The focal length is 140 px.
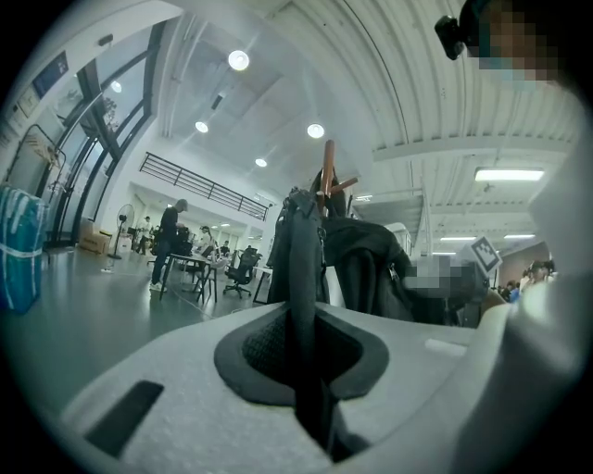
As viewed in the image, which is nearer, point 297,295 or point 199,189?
point 297,295

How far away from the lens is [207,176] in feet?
15.035

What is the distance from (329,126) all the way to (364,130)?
43.7 cm

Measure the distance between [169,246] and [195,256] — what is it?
0.565 meters

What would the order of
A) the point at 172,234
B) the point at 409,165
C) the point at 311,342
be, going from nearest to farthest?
the point at 311,342
the point at 409,165
the point at 172,234

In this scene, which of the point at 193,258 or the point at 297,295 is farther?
the point at 193,258

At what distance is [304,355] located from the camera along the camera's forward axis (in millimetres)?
85

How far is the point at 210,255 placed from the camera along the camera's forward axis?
101.53 inches

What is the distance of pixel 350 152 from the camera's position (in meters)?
1.502

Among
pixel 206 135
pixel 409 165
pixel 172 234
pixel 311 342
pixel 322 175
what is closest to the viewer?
pixel 311 342

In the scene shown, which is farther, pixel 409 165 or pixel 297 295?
pixel 409 165

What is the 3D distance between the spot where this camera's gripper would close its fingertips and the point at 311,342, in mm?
34

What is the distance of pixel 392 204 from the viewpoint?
3.113 ft

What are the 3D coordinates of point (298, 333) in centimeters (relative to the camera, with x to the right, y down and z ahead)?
(0.2, 7.1, 8.8)

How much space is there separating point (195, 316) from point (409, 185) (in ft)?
13.230

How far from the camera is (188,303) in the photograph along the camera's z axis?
1.811 metres

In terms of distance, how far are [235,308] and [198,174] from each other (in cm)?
489.7

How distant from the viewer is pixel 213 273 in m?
2.290

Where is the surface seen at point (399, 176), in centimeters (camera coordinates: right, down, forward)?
(171.0, -97.1, 190.1)

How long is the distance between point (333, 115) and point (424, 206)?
3.798ft

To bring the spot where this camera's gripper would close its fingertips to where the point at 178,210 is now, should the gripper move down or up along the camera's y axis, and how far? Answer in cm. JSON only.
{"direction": "up", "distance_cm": 47.7}

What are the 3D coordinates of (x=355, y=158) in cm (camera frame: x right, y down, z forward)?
(75.8, -98.2, 158.8)

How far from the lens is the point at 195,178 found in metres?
4.285

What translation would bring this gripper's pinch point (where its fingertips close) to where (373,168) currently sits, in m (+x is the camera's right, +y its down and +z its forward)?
(1.156, -1.047, 1.718)

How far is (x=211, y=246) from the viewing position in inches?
109.16

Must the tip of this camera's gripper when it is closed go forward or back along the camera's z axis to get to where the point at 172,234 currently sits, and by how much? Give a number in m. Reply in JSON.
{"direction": "forward", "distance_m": 1.795}

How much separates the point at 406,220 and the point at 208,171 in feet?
19.960
